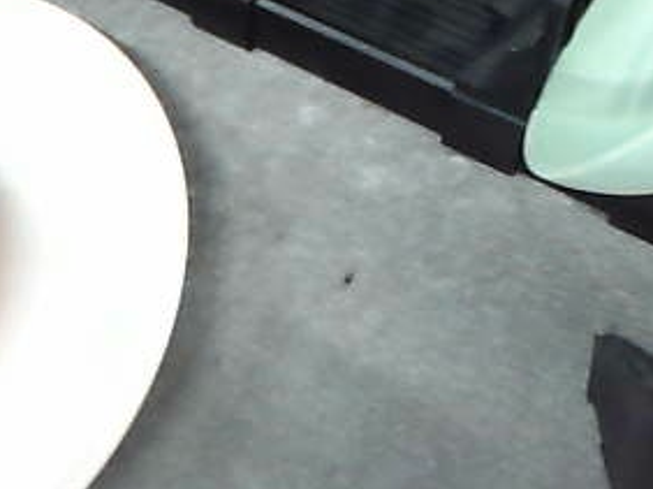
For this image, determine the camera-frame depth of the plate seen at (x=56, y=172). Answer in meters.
That's 0.32 m.
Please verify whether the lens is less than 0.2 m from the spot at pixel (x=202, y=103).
no
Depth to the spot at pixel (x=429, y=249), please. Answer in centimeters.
30 cm from the camera.
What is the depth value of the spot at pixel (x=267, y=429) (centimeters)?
28 cm from the camera.
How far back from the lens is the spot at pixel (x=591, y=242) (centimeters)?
30 cm.
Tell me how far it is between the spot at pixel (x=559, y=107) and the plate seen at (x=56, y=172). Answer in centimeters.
About 15 cm, straight-line.
